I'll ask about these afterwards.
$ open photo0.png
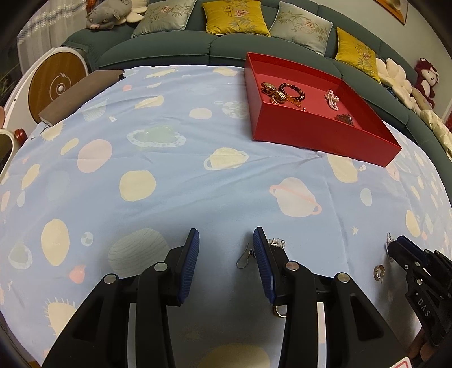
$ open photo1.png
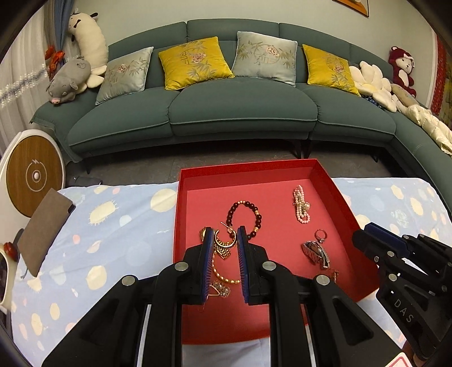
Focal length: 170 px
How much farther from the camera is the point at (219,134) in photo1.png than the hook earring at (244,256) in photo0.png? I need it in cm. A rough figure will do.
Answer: 67 cm
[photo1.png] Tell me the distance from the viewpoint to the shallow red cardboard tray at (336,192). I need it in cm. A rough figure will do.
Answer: around 23 cm
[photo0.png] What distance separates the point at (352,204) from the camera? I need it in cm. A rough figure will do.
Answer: around 16 cm
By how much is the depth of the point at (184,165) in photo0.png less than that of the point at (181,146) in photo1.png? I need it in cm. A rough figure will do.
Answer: 95 cm
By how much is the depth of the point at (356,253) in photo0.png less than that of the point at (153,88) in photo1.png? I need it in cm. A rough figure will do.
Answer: 78 cm
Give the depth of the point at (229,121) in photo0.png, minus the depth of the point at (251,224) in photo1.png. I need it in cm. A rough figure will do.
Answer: -5 cm
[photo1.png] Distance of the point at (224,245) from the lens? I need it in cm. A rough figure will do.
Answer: around 23 cm
